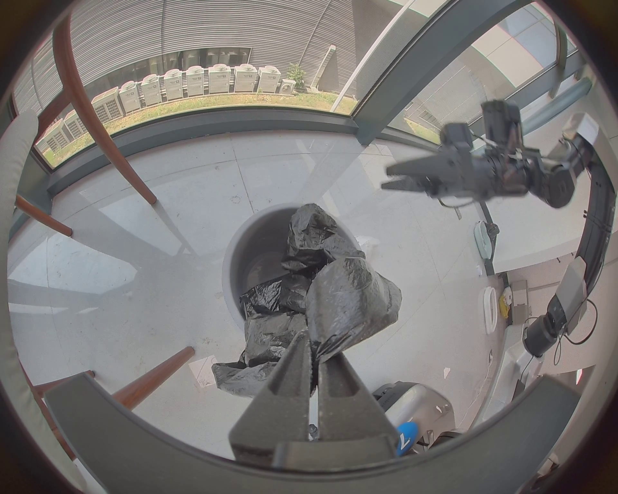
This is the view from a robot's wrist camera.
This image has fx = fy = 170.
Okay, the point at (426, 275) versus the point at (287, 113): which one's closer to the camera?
the point at (287, 113)
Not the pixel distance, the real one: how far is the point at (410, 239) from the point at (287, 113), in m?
0.802 m
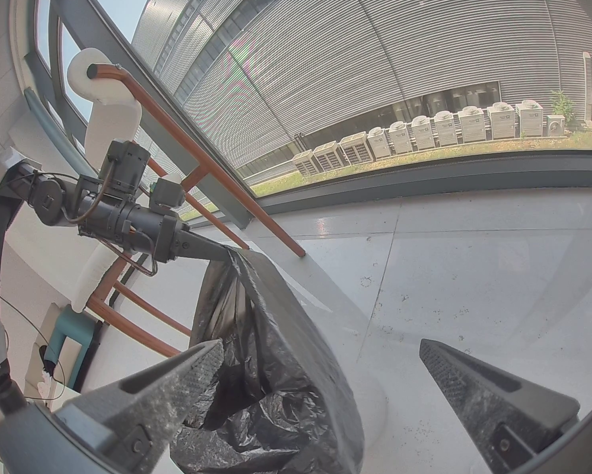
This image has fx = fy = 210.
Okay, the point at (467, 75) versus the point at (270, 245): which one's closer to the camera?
the point at (467, 75)
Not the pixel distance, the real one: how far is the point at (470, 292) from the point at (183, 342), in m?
0.981 m
